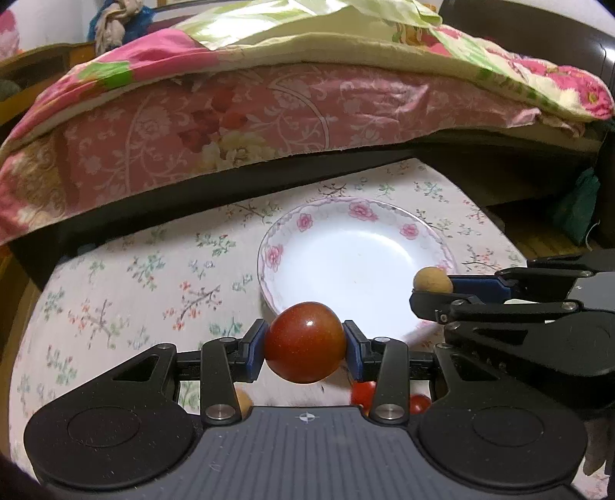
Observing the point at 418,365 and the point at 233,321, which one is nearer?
the point at 418,365

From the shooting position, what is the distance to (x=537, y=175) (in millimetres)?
575

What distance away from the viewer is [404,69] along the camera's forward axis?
334mm

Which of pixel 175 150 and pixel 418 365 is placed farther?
pixel 175 150

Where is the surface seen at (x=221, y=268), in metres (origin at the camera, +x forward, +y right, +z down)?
(0.283, -0.085, 0.008)

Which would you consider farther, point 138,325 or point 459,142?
point 459,142

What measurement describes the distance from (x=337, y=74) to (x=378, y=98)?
0.204 feet

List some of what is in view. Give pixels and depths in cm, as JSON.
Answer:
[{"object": "plate", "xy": [308, 221], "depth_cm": 30.3}, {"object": "red tomato", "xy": [305, 342], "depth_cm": 12.3}]

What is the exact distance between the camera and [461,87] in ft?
1.180

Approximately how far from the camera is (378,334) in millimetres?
229

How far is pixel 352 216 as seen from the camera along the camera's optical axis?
12.36 inches

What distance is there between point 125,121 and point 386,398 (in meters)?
0.347

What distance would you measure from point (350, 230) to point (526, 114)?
1.599 feet

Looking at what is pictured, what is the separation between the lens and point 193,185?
0.318 meters

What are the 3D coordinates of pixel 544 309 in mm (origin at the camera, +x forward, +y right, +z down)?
(89, 100, 20)

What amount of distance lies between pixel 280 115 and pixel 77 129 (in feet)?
0.820

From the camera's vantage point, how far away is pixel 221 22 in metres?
0.253

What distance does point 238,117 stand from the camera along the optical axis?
0.961 ft
